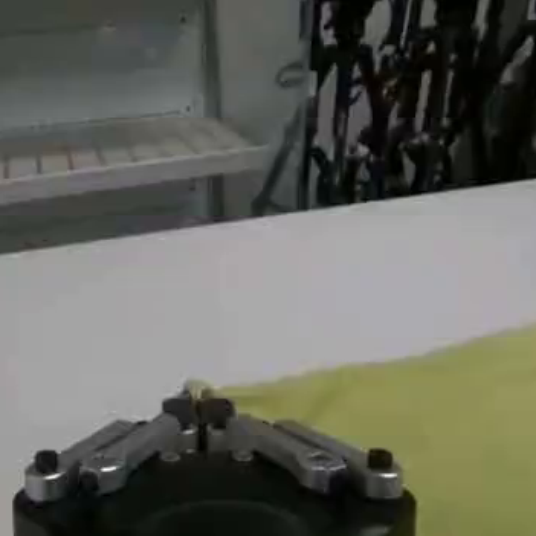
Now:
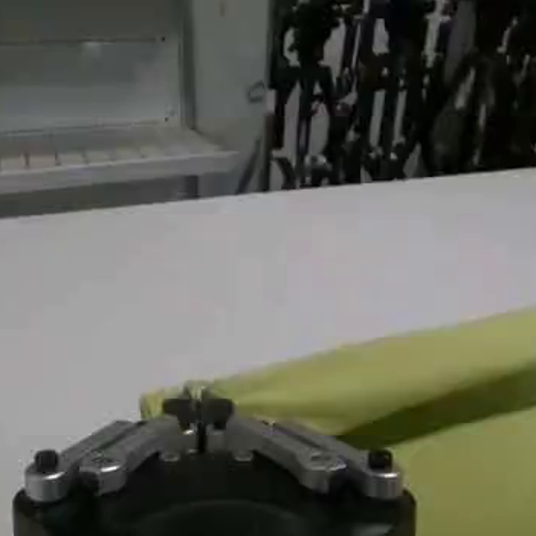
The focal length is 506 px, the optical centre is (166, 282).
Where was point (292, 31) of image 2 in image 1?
[328, 4]
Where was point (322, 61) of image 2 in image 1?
[363, 39]
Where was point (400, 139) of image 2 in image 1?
[447, 123]
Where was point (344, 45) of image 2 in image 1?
[390, 19]
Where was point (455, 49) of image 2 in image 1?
[510, 18]
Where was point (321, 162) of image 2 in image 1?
[361, 152]
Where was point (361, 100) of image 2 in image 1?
[404, 81]
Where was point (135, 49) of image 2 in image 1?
[152, 33]
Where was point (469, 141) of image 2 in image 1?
[527, 122]
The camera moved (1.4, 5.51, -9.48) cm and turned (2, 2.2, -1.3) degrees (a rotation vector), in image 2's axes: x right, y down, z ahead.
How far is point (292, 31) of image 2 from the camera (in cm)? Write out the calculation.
In image 1: (328, 4)
Lens distortion: small
Without the rotation = (328, 4) rotated by (-2, -2.2, 1.3) degrees = (310, 33)
Parallax in x = 310 − 292 = 18 px
Pixels from centre = 310 − 166 = 144 px
Depth = (focal length × move right − pixels from centre × move ahead) / parallax = (506 × 1.4 − 144 × (-9.48)) / 18 = (708.4 − (-1365.12)) / 18 = 2073.52 / 18 = 115.2 cm
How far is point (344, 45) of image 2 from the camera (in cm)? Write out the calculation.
In image 1: (390, 19)
Lens distortion: small
Without the rotation = (390, 19) rotated by (-2, -2.2, 1.3) degrees = (369, 50)
Parallax in x = 369 − 344 = 25 px
Pixels from centre = 369 − 166 = 203 px
Depth = (focal length × move right − pixels from centre × move ahead) / parallax = (506 × 1.4 − 203 × (-9.48)) / 25 = (708.4 − (-1924.44)) / 25 = 2632.84 / 25 = 105.3 cm
